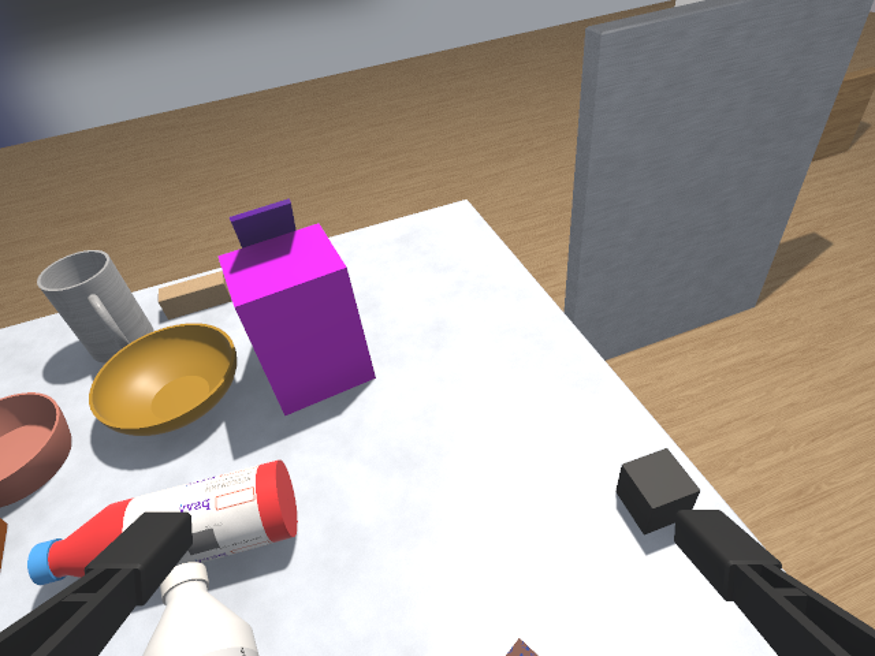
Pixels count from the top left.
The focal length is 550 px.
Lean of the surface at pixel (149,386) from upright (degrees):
63
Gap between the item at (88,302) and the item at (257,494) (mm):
196
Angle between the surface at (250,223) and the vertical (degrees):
33
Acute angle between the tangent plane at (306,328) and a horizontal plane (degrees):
90
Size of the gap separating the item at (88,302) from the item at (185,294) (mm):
19
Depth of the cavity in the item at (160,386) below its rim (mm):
39
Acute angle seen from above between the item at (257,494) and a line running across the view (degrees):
14
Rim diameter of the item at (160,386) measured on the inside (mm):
131
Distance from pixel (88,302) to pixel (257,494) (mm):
311
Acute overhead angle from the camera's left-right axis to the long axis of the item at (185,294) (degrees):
20
